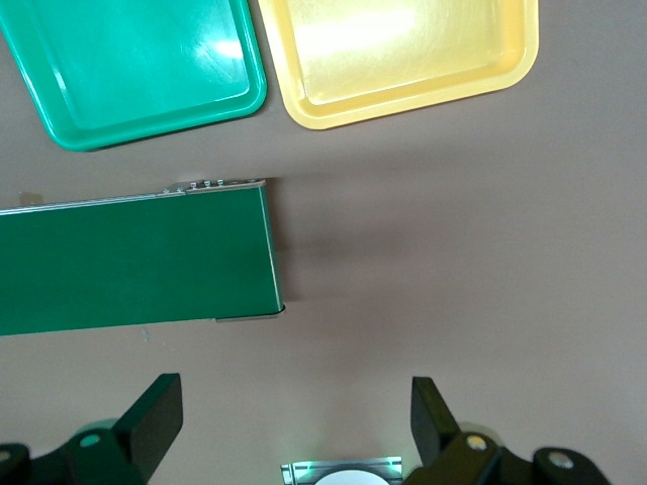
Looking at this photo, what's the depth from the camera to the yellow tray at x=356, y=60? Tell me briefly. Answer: It's roughly 422 mm from the lens.
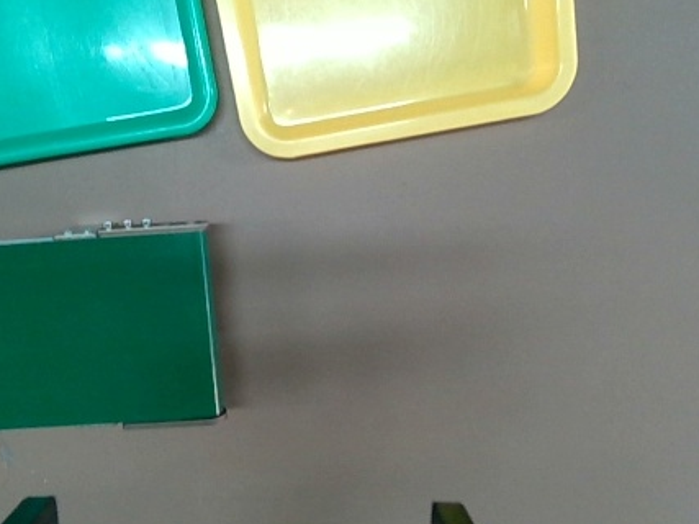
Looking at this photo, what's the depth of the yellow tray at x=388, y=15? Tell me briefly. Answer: It's roughly 501 mm from the lens.
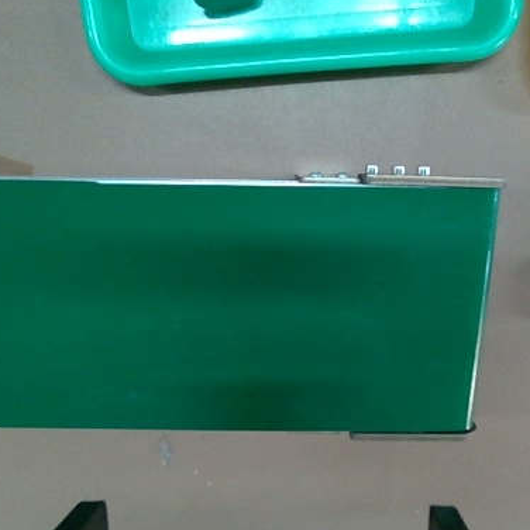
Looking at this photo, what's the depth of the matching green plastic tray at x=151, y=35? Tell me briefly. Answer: It's roughly 333 mm from the lens.
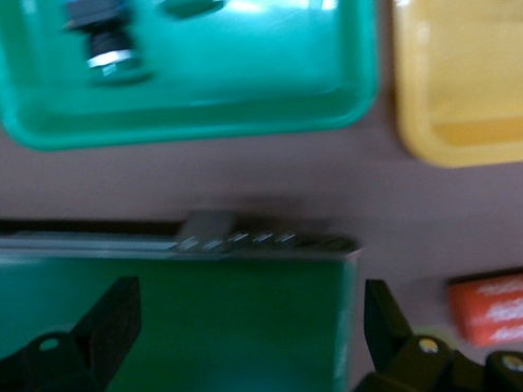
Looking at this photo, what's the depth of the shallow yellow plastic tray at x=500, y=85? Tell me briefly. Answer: It's roughly 285 mm from the lens.
